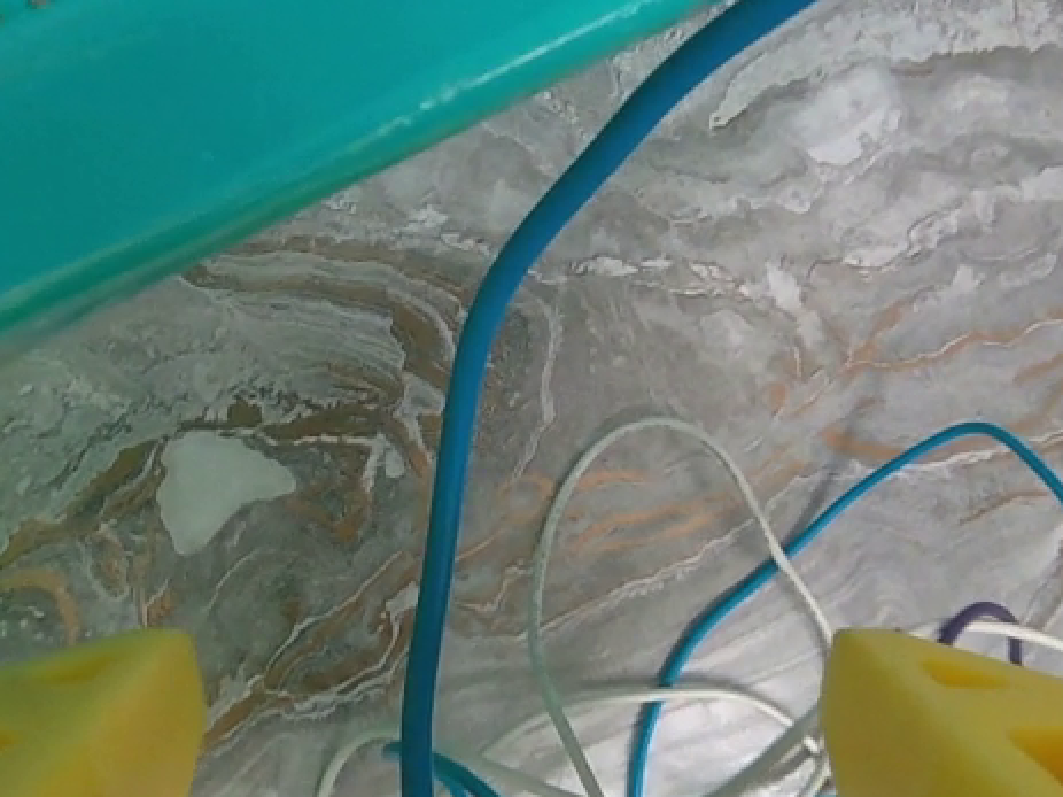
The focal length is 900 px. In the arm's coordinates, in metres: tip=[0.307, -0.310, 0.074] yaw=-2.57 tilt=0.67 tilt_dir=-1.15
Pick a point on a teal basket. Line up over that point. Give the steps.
Teal basket: pixel (327, 65)
Spot straight below the gripper: (470, 629)
Offset right in the image ≈ -0.017 m
Offset up in the image ≈ 0.041 m
Image right, in the arm's axes = (cos(yaw), sin(yaw)) = (cos(-2.57), sin(-2.57)) = (-0.841, -0.541)
Image up, in the arm's axes = (-sin(yaw), cos(yaw)) = (0.541, -0.841)
Move = offset right · image right + offset up · image up = -0.017 · (-0.841, -0.541) + 0.041 · (0.541, -0.841) = (0.036, -0.025) m
Goal = tip + move = (0.307, -0.310) + (0.036, -0.025) = (0.343, -0.335) m
Distance to move = √(0.036² + (-0.025)²) = 0.044 m
Lined up before moving (within 0.02 m)? 0.044 ≥ 0.02, so no
